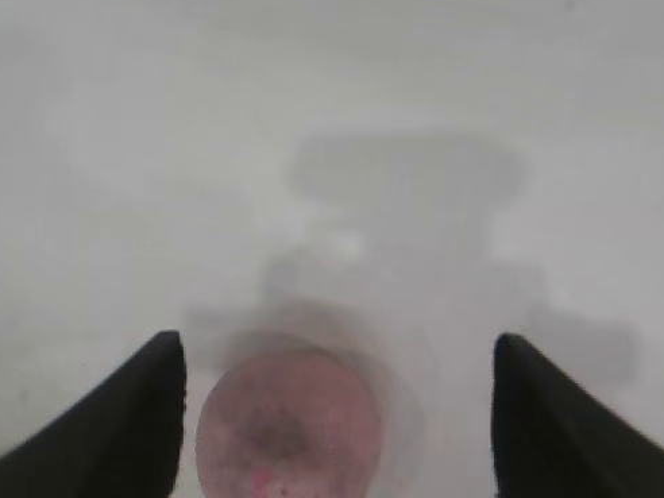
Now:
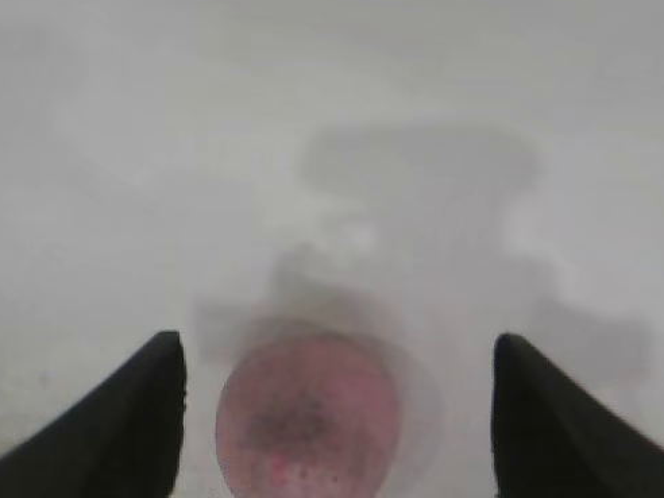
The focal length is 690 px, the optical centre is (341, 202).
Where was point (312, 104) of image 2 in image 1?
[294, 115]
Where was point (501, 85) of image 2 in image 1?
[483, 95]
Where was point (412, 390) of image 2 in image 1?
[396, 404]
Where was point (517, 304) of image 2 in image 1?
[501, 316]
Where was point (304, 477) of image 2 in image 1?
[284, 494]
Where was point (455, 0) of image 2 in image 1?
[437, 10]
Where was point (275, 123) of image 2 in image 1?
[257, 134]
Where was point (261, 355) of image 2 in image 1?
[242, 370]
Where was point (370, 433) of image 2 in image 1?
[352, 449]
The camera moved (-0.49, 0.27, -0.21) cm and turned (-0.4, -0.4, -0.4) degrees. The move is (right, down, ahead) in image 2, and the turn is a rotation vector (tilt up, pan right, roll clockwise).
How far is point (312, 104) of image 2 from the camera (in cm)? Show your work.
Match in image 1: (294, 115)
Lens distortion: small
With the camera's turn undone = (294, 115) rotated by (0.4, 0.4, 0.4) degrees = (299, 110)
Shift in x = 299 - 312 = -13 px
Pixels from centre = 299 - 341 = -42 px
Depth = (focal length * move right - pixels from centre * move ahead) / shift = (690 * (-0.49) - (-42) * (-0.21)) / (-13) = (-338.1 - 8.82) / (-13) = -346.92 / (-13) = 26.7 cm
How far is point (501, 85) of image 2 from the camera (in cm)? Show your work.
Match in image 1: (483, 95)
Lens distortion: small
With the camera's turn undone = (483, 95) rotated by (0.4, 0.4, 0.4) degrees = (489, 91)
Shift in x = 489 - 501 = -12 px
Pixels from centre = 489 - 341 = 148 px
Depth = (focal length * move right - pixels from centre * move ahead) / shift = (690 * (-0.49) - 148 * (-0.21)) / (-12) = (-338.1 - (-31.08)) / (-12) = -307.02 / (-12) = 25.6 cm
